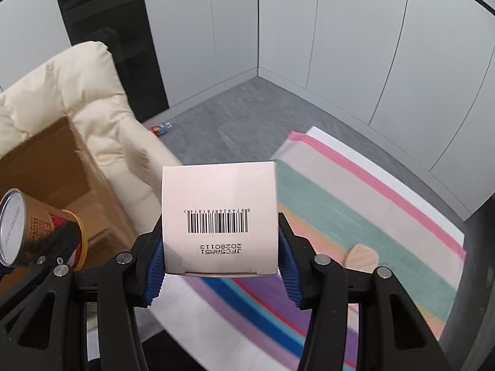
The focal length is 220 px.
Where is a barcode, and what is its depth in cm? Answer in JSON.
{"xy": [226, 220], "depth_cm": 8.8}
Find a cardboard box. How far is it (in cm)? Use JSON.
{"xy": [53, 167], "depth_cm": 39.0}
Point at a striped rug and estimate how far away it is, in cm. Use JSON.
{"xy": [336, 199], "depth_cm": 39.3}
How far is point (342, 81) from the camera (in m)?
1.055
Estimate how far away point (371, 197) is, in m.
0.385
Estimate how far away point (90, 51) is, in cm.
45.3
